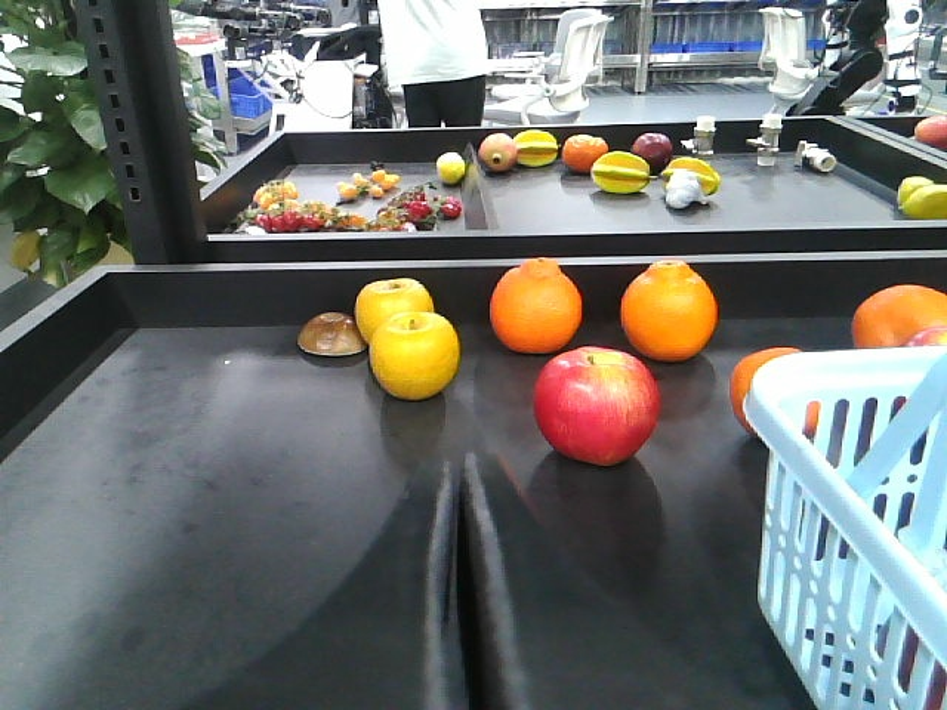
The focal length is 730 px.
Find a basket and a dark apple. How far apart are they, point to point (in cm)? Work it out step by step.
Basket: pixel (850, 422), depth ~ 41.4 cm
Dark apple: pixel (597, 398), depth ~ 53.9 cm
Gap in the image plane ~ 11.6 cm
Depth gap = 53.9 - 41.4 = 12.5 cm
Total distance = sqrt(gap in the image plane**2 + depth gap**2) = sqrt(11.6**2 + 12.5**2) = 17.1 cm
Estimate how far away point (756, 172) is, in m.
1.39
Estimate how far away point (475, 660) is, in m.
0.09
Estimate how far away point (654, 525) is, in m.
0.51
